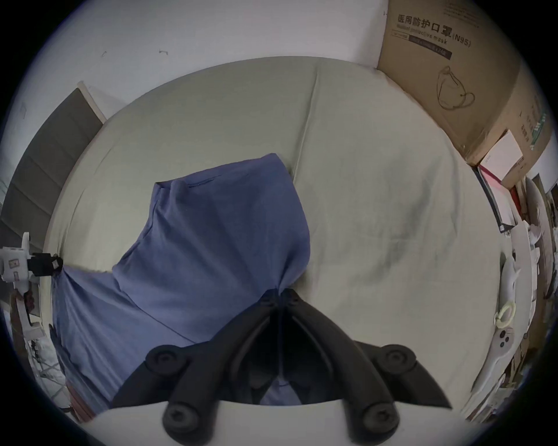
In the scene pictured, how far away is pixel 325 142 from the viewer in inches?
7.31

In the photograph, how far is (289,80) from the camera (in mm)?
280

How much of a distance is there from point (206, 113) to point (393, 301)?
37.6cm

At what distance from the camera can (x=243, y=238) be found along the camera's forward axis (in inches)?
5.76

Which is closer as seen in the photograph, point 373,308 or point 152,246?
point 373,308

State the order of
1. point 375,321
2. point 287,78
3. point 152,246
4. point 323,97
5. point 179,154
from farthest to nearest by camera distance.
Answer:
1. point 287,78
2. point 323,97
3. point 179,154
4. point 152,246
5. point 375,321

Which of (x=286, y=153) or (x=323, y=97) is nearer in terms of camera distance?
(x=286, y=153)

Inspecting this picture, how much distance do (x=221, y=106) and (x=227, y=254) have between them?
26.9 cm

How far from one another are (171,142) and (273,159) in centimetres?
18.6

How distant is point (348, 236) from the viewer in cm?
13.8

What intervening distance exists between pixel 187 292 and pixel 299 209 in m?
0.133

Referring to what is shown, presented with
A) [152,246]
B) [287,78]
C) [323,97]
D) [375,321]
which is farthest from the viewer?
[287,78]

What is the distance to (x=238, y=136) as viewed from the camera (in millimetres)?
199

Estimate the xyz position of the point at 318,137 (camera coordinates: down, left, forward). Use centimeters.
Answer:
(-11.1, -5.1, 19.0)

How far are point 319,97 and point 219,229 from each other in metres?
0.287

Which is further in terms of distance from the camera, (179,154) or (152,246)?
(179,154)

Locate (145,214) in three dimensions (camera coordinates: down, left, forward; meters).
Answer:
(-0.011, 0.164, 0.160)

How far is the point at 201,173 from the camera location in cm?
17.5

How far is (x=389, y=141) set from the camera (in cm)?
18.9

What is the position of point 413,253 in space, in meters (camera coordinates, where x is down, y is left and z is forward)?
(0.031, -0.135, 0.127)

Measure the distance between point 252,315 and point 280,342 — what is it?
0.030 meters

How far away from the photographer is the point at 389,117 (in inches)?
8.61

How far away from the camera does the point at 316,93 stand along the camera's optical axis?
24.7 cm
